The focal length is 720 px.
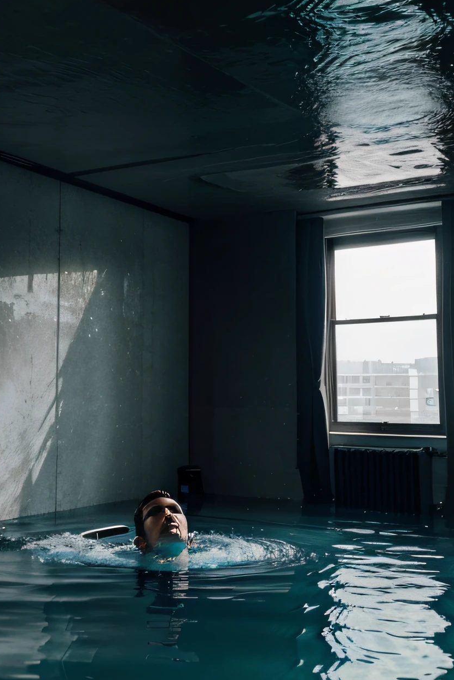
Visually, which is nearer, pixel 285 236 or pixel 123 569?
pixel 123 569

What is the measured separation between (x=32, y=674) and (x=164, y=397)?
5.25 m

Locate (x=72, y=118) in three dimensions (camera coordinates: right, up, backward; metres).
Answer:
(-1.05, 1.51, -4.93)

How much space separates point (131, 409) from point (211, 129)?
3097 millimetres

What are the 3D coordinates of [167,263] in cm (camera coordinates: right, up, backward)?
(-64, 83, -779)

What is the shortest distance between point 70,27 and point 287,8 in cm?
110

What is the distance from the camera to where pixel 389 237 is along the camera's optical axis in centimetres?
730

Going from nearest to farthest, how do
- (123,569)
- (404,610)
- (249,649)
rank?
1. (249,649)
2. (404,610)
3. (123,569)

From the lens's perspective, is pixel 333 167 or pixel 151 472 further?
pixel 151 472

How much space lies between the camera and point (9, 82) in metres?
4.33

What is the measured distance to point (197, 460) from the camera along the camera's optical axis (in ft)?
25.9

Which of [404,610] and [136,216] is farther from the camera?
[136,216]

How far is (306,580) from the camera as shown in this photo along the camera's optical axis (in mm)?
3735

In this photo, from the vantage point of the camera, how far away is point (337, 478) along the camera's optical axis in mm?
6973

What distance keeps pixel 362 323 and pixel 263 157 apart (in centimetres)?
234

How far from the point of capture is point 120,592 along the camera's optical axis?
11.4 ft

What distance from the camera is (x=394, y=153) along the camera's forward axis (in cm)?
575

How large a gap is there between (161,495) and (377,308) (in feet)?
12.3

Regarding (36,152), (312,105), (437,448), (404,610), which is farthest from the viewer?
(437,448)

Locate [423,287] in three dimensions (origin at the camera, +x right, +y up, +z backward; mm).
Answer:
(1925, 514, -7107)

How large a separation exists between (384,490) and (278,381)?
1.57m

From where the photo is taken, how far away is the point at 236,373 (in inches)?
305

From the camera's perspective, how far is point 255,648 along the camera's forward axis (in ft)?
8.95
